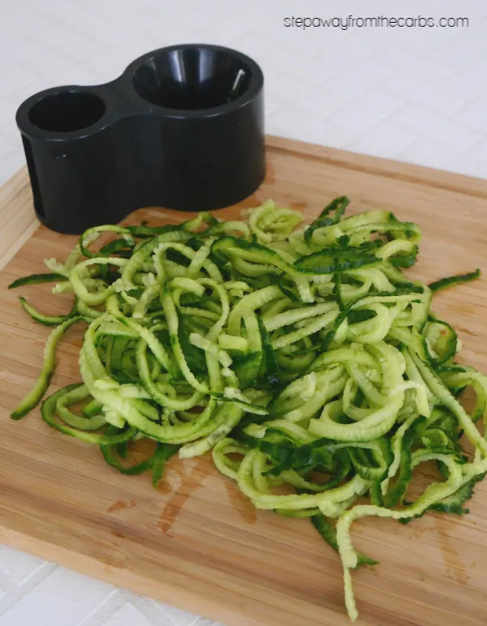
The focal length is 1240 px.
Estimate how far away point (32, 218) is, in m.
0.677
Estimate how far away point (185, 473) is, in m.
0.552
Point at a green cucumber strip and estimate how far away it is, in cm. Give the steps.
Location: (44, 371)
Edges: (20, 418), (70, 318)
Size in pixels = sqrt((70 - 20)^2 + (418 - 318)^2) = 112 px
Real size ≈ 5.3 cm
Distance = focal length * real size / size in pixels = 1240 * 5.3 / 112 = 58.7 cm
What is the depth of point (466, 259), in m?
0.651
